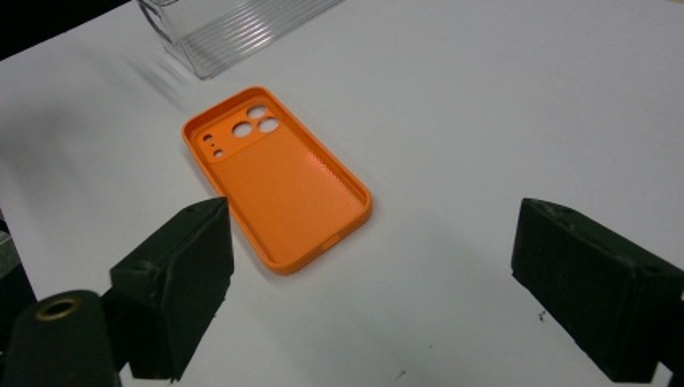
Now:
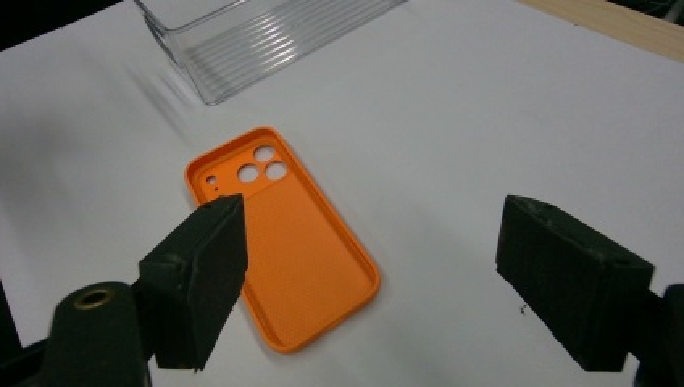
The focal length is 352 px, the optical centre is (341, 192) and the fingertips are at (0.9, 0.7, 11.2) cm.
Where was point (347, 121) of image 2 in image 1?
[335, 79]
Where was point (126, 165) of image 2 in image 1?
[127, 135]
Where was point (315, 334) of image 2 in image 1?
[310, 252]
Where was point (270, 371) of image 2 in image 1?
[268, 292]
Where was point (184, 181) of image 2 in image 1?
[182, 140]
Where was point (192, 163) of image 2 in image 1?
[188, 123]
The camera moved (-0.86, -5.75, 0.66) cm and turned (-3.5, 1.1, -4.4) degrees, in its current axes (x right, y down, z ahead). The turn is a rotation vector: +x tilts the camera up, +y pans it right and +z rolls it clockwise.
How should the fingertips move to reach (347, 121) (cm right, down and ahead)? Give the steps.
Match in image 1: (335, 79)
Lens distortion: small
With the camera's turn undone = (335, 79) rotated by (3.5, -1.1, 4.4) degrees = (338, 54)
Shift in y = 54 − 121 = -67 px
Pixels from centre = 54 − 192 = -138 px
Depth = (focal length × move down − pixels from centre × move ahead) ÷ shift = (352 × (-5.75) − (-138) × 0.66) ÷ (-67) = (-2024 − (-91.08)) ÷ (-67) = -1932.92 ÷ (-67) = 28.8 cm
Right of the camera = (x − centre x) × depth ÷ focal length = (347 − 341) × 28.8 ÷ 352 = 0.5 cm
Down from the camera = (y − centre y) × depth ÷ focal length = (121 − 192) × 28.8 ÷ 352 = -5.8 cm
From the fingertips = (right, down, depth) − fingertips = (0.5, -5.8, 28.8) − (0.9, 0.7, 11.2) = (-0.4, -6.5, 17.6) cm
If I closed now, would that point be between the fingertips? no
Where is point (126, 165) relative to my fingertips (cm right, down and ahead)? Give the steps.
Match in image 1: (127, 135)
Lens distortion: small
With the camera's turn undone = (127, 135) rotated by (3.5, -1.1, 4.4) degrees = (121, 95)
Shift in y = 95 − 165 = -70 px
Pixels from centre = 95 − 192 = -97 px
Depth = (focal length × move down − pixels from centre × move ahead) ÷ shift = (352 × (-5.75) − (-97) × 0.66) ÷ (-70) = (-2024 − (-64.02)) ÷ (-70) = -1959.98 ÷ (-70) = 28.0 cm
Right of the camera = (x − centre x) × depth ÷ focal length = (126 − 341) × 28.0 ÷ 352 = -17.1 cm
Down from the camera = (y − centre y) × depth ÷ focal length = (165 − 192) × 28.0 ÷ 352 = -2.1 cm
From the fingertips = (right, down, depth) − fingertips = (-17.1, -2.1, 28.0) − (0.9, 0.7, 11.2) = (-18.0, -2.8, 16.8) cm
If I closed now, would that point be between the fingertips? no
